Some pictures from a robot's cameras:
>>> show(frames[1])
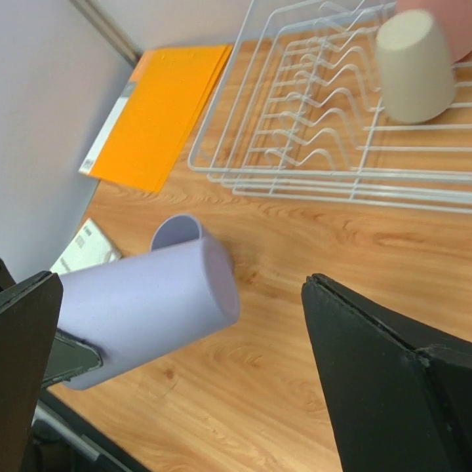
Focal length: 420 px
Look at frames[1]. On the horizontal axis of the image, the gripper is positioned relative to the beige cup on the left.
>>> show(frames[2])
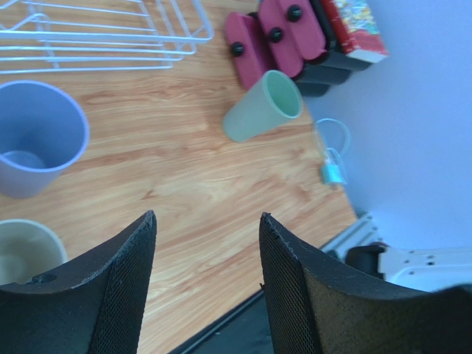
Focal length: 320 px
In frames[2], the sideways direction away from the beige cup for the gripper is right.
